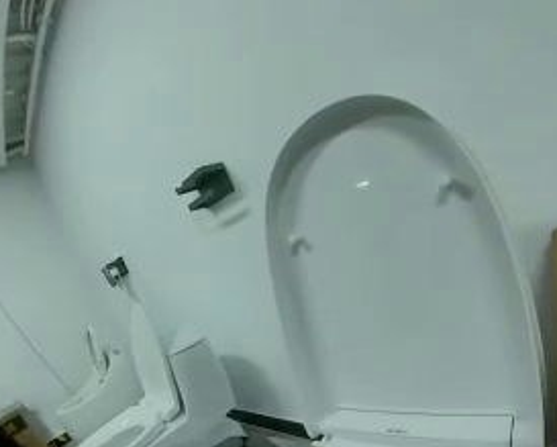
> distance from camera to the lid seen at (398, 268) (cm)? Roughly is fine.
approximately 43cm
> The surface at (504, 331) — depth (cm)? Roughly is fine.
approximately 33cm
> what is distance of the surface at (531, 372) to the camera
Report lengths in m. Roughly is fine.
approximately 0.28m
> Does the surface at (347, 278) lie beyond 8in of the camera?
yes
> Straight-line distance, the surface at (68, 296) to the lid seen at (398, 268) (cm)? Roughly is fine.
approximately 269cm
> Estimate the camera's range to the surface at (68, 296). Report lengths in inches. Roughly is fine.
approximately 87in
